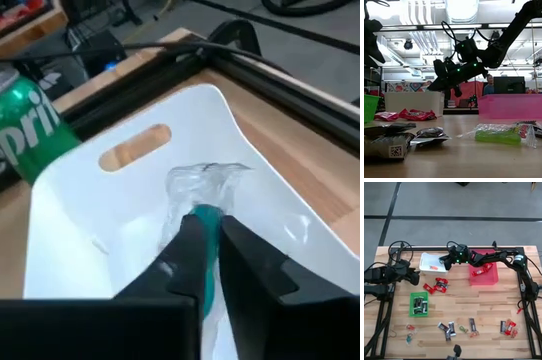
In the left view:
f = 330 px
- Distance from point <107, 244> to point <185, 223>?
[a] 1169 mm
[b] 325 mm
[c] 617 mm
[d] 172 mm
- d
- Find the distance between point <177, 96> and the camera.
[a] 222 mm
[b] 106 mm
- a
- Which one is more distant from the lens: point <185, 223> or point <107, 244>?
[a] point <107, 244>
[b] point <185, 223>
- a
